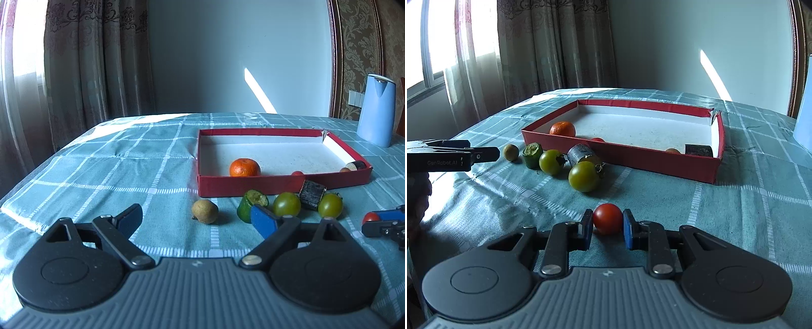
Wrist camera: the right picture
**Question:** Estimate the camera's range to the red box at (660, 159).
**Answer:** 8.4 in

**Question:** Find the depth of point (592, 242).
**Answer:** 5.7 in

**Question:** Measured from the camera, is the cloth at (736, 215) farther than point (573, 150)?
**Answer:** no

**Question:** Need depth of point (650, 82) from the camera.
**Answer:** 47.0 in

**Question:** between point (491, 46) and point (658, 159) which is further from camera
**Answer:** point (491, 46)

**Question:** Kindly provide the distance between the cloth at (736, 215) and the red box at (660, 159).
**Answer:** 4.2 in

**Question:** how far between point (491, 46) and point (526, 35)
**Answer:** 8.1 in

